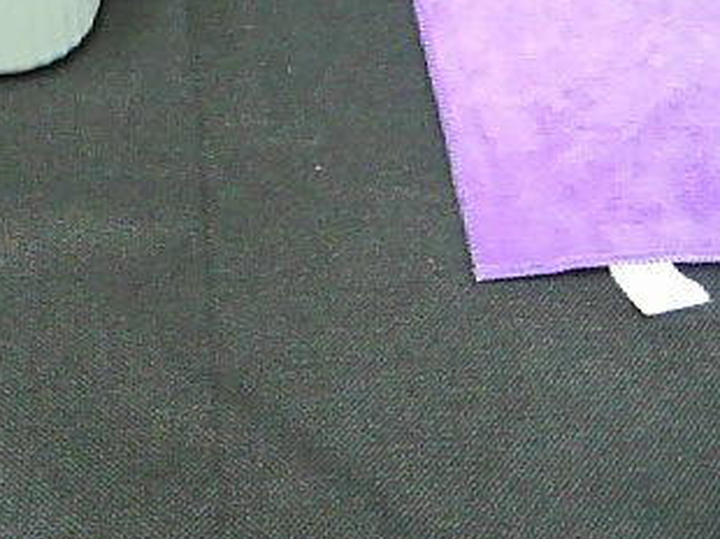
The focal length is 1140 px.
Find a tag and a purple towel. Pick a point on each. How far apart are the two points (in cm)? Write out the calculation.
Tag: pixel (660, 289), depth ~ 43.1 cm
Purple towel: pixel (718, 15), depth ~ 52.7 cm
Gap in the image plane ~ 13.1 cm
Depth gap = 52.7 - 43.1 = 9.6 cm
Distance = sqrt(gap in the image plane**2 + depth gap**2) = sqrt(13.1**2 + 9.6**2) = 16.2 cm
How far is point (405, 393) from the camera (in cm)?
39.9
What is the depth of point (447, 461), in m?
0.38
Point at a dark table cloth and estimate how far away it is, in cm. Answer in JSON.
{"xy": [233, 498], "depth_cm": 37.2}
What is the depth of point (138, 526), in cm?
36.6
